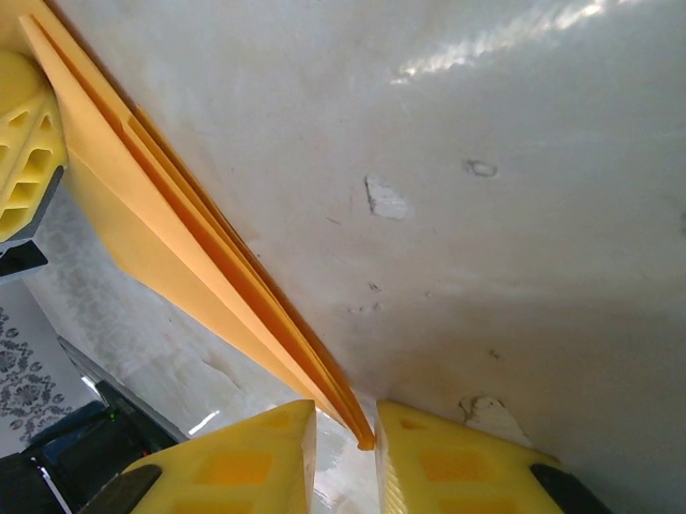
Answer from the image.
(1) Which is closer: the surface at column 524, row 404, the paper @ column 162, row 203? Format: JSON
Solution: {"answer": "surface at column 524, row 404"}
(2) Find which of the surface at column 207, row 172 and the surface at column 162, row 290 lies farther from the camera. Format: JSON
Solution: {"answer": "surface at column 162, row 290"}
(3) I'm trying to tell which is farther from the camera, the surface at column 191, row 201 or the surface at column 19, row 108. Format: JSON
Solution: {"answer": "surface at column 19, row 108"}
